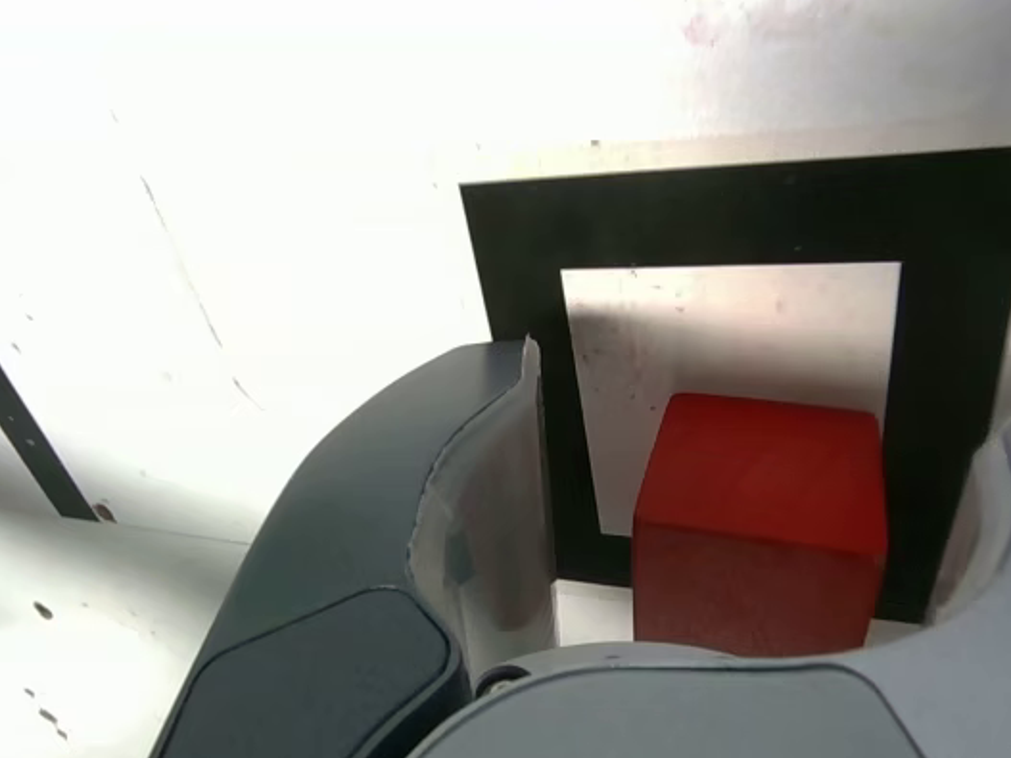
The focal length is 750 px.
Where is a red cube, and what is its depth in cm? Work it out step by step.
Pixel: (760, 511)
Edge pixels: (636, 514), (886, 542)
Size in the image = sqrt((886 - 636)^2 + (542 - 514)^2) = 252 px
True size ≈ 4.0 cm
Distance = focal length * true size / size in the image = 750 * 4.0 / 252 = 11.9 cm
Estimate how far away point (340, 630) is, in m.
0.072
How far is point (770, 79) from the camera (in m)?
0.118
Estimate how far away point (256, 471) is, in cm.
21.8
